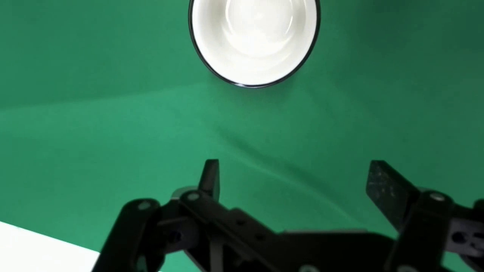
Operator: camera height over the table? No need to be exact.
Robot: The camera is at 304 mm.
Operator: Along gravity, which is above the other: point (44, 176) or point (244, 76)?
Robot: It's point (244, 76).
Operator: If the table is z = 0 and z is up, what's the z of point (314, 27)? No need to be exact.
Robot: Its height is 88 mm.
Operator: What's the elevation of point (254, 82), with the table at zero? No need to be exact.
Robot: Its height is 83 mm.
